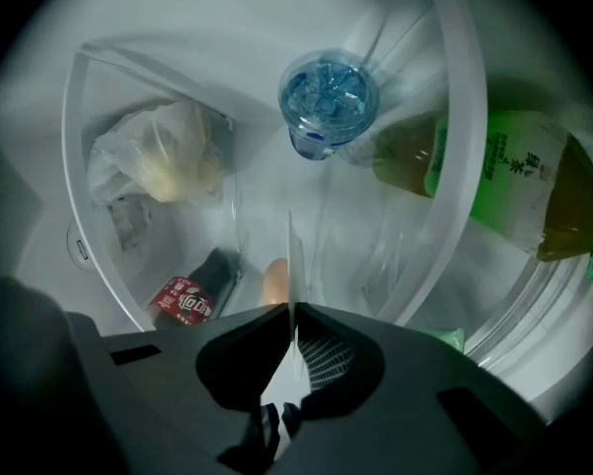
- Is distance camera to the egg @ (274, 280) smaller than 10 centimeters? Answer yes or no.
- No.
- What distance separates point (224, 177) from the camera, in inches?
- I'd say 11.4 inches.
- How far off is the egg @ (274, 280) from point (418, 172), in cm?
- I get 18.4 centimeters.
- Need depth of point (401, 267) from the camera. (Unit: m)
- Somewhere near 0.357 meters.
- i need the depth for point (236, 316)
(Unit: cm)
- Depth: 8.0 centimeters.
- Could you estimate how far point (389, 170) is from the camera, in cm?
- It's about 17.2 centimeters away.
